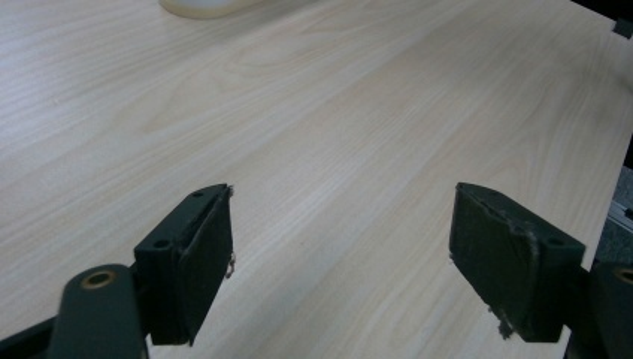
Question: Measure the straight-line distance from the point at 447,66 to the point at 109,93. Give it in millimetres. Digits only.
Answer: 261

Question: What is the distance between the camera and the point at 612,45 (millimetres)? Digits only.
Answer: 364

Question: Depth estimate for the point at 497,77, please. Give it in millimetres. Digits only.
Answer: 287

